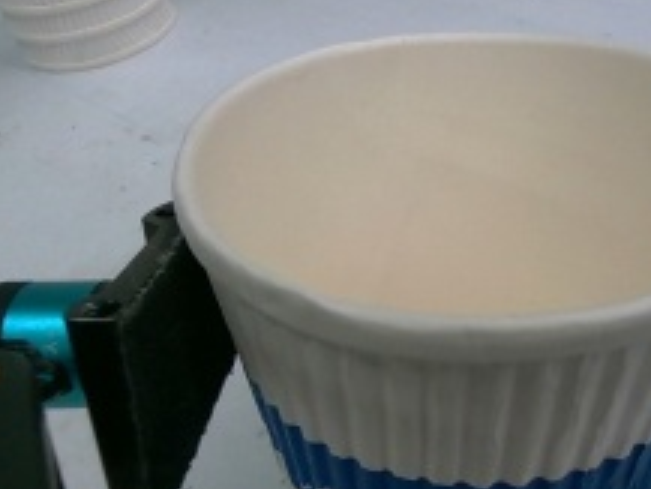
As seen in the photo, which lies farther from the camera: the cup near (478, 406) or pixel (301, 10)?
Of the cup near (478, 406) and pixel (301, 10), the one with the larger depth is pixel (301, 10).
